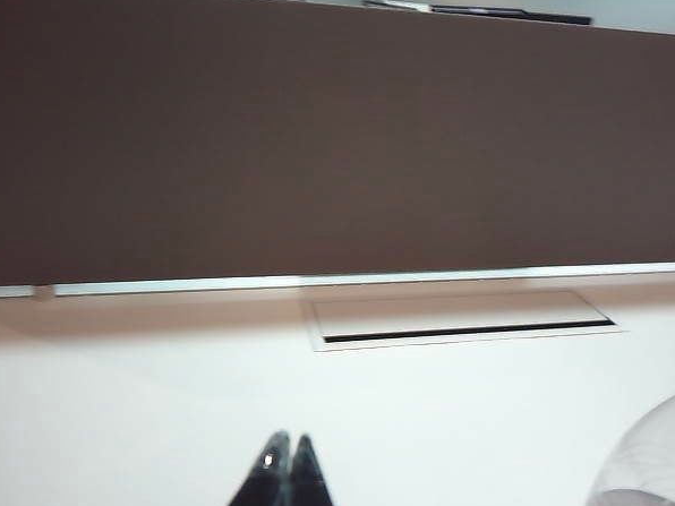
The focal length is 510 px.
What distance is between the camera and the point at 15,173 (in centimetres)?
54.3

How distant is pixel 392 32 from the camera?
0.551 meters

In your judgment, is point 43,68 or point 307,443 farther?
point 43,68

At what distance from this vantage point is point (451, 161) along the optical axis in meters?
0.633

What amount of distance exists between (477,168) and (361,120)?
0.540ft

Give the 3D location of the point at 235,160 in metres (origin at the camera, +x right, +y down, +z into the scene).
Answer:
(-0.115, -0.105, 0.580)

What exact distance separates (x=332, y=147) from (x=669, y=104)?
0.441 m

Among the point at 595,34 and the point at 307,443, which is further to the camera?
the point at 595,34

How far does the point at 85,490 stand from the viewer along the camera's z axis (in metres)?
0.374

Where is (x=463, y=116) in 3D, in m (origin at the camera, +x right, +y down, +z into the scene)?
(0.150, -0.163, 0.609)

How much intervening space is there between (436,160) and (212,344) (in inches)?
13.40

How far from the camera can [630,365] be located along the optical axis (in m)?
0.563

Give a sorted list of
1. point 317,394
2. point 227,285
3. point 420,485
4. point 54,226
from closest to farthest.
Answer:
point 420,485, point 317,394, point 54,226, point 227,285

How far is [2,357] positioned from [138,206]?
0.201 m

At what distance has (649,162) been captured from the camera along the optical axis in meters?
0.691

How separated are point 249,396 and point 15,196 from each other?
0.335m

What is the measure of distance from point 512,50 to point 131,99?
42.0cm

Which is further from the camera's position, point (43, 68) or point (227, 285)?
point (227, 285)

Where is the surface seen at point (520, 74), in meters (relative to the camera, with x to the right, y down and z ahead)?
(0.213, -0.209, 0.599)

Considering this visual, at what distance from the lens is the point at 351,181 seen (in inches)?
24.37

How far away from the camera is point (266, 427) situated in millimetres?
444

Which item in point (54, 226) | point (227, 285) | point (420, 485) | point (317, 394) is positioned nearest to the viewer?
point (420, 485)

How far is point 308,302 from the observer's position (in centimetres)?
65.1
